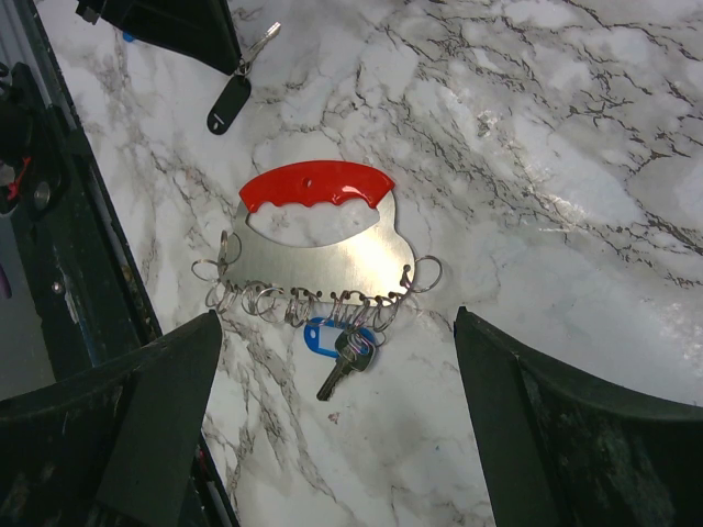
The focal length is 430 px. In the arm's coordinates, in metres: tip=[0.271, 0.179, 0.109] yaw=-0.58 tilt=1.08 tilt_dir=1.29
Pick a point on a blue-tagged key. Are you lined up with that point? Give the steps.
Blue-tagged key: at (335, 343)
Spot straight below the gripper: (429, 322)
Gap right in the picture ≈ -0.058 m
Gap up in the picture ≈ -0.012 m
Picture right, in the arm's axes = (cos(yaw), sin(yaw)) = (cos(-0.58), sin(-0.58)) = (0.836, -0.548)
Picture up, in the arm's axes = (-sin(yaw), cos(yaw)) = (0.548, 0.836)
Move = gap right · picture right + gap up · picture up = -0.058 · (0.836, -0.548) + (-0.012) · (0.548, 0.836) = (-0.055, 0.022) m
Target = tip + move = (0.271, 0.179) + (-0.055, 0.022) = (0.216, 0.201) m
Distance to move = √((-0.055)² + 0.022²) = 0.059 m
Lined up (within 0.02 m)? 0.059 ≥ 0.02, so no
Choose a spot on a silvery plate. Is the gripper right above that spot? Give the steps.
Silvery plate: at (319, 255)
Spot straight below the gripper: (429, 322)
Gap right in the picture ≈ -0.069 m
Gap up in the picture ≈ 0.042 m
Picture right, in the arm's axes = (cos(yaw), sin(yaw)) = (cos(-0.58), sin(-0.58)) = (0.836, -0.548)
Picture up, in the arm's axes = (-sin(yaw), cos(yaw)) = (0.548, 0.836)
Move = gap right · picture right + gap up · picture up = -0.069 · (0.836, -0.548) + 0.042 · (0.548, 0.836) = (-0.035, 0.073) m
Target = tip + move = (0.271, 0.179) + (-0.035, 0.073) = (0.236, 0.252) m
Distance to move = √((-0.035)² + 0.073²) = 0.081 m
Lined up (within 0.02 m)? 0.081 ≥ 0.02, so no
